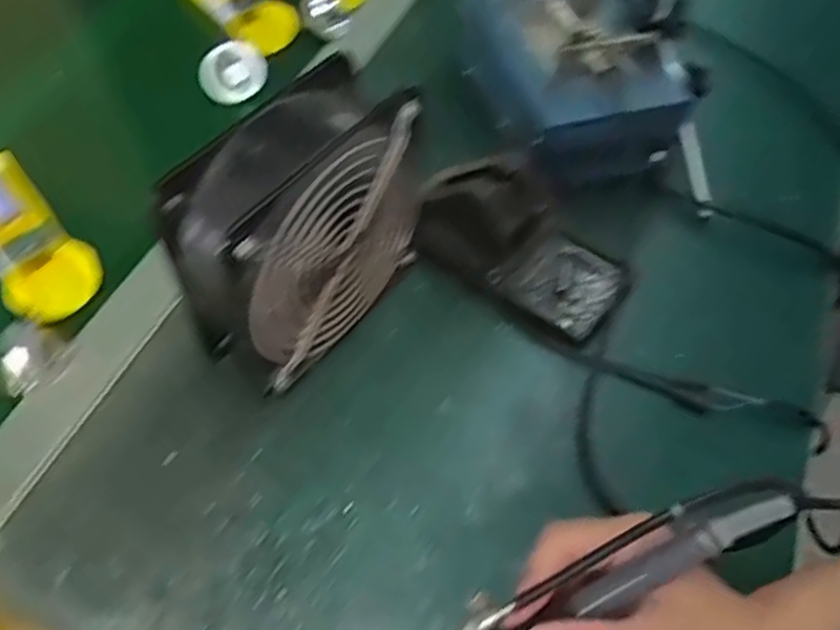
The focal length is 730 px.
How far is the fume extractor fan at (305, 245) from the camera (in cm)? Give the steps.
Edge pixels: (180, 288), (420, 103)
Actual size ≈ 17.1 cm
Size in pixels = sqrt((420 - 180)^2 + (288 - 103)^2) = 303 px
Distance = focal length * actual size / size in pixels = 730 * 17.1 / 303 = 41.2 cm
